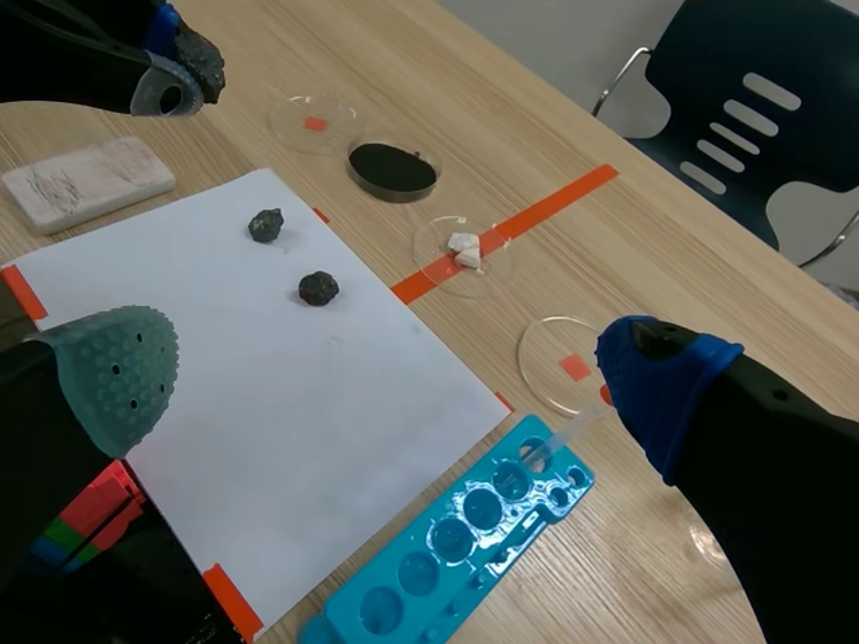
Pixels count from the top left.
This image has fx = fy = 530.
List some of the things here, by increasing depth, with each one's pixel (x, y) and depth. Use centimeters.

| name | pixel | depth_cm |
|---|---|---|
| dark rock | [199, 55] | 22.7 |
| blue test tube rack | [430, 578] | 24.1 |
| white paper sheet | [309, 407] | 34.5 |
| dark rock | [317, 289] | 38.2 |
| dark rock | [265, 227] | 40.3 |
| white stone | [470, 258] | 44.0 |
| white stone | [459, 242] | 44.5 |
| black chair | [763, 95] | 99.0 |

